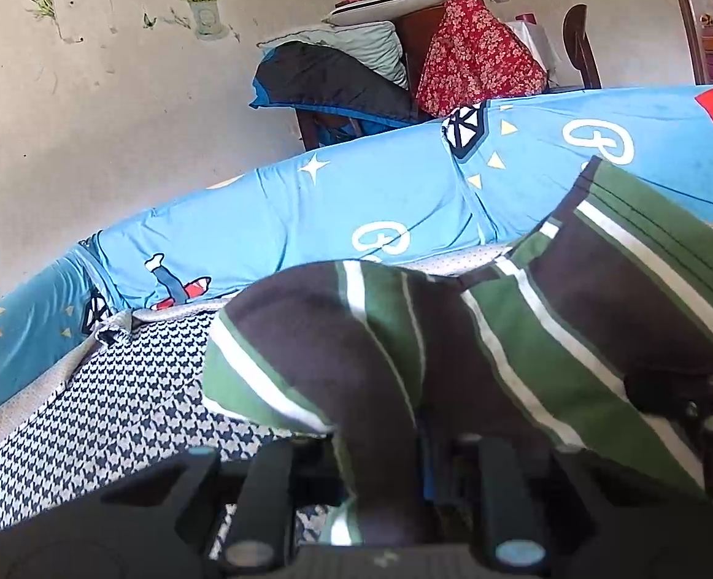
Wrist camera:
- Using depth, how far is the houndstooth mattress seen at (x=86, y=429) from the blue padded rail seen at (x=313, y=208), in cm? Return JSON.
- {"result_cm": 41.7}
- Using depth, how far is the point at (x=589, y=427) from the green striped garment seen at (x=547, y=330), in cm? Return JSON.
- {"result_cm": 4.4}
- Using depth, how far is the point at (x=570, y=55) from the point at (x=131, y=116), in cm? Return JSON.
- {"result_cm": 180.0}
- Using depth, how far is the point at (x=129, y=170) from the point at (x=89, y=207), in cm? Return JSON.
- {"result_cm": 18.7}
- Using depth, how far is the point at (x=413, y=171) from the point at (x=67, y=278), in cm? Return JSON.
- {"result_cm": 64.3}
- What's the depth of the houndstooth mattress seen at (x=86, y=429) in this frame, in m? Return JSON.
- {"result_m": 0.481}
